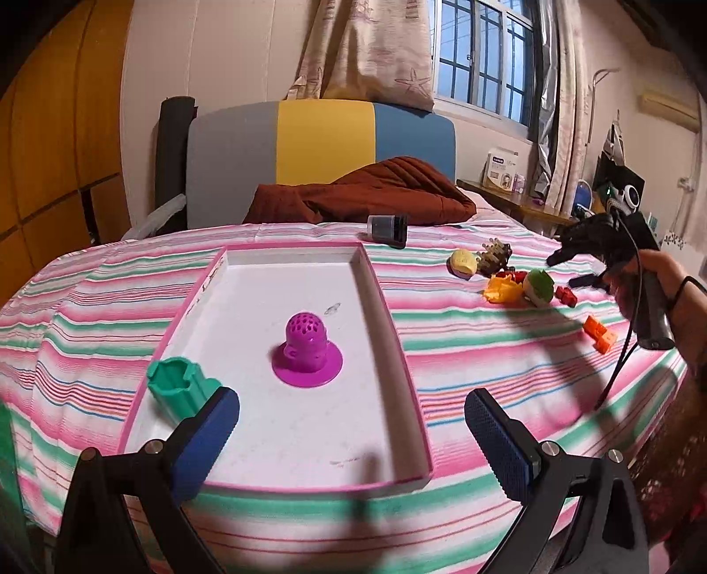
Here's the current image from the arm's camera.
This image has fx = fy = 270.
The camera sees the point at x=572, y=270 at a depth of 47 cm.
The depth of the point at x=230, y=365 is 20 cm.
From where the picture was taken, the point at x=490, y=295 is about 32 cm away.
